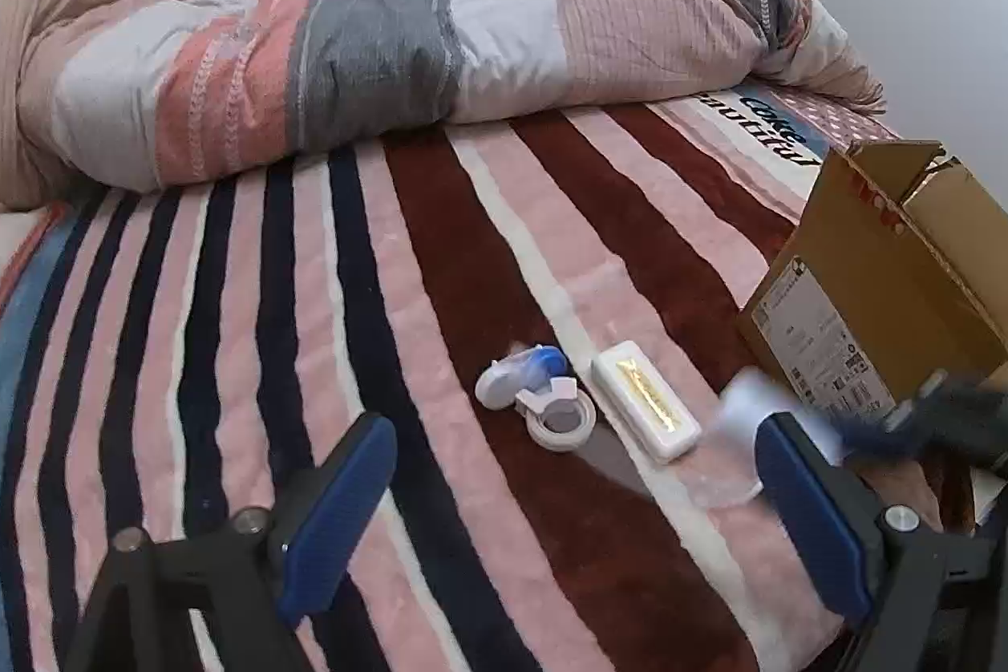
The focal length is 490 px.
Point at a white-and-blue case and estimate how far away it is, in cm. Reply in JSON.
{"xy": [519, 372], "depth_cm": 29.6}
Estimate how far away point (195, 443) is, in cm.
23.4
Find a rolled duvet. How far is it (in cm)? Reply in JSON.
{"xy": [377, 59], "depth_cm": 43.9}
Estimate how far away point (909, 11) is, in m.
1.523
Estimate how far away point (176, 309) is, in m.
0.303
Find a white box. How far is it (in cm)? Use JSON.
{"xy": [643, 400], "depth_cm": 30.3}
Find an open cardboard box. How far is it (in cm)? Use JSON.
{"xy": [899, 291], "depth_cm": 22.0}
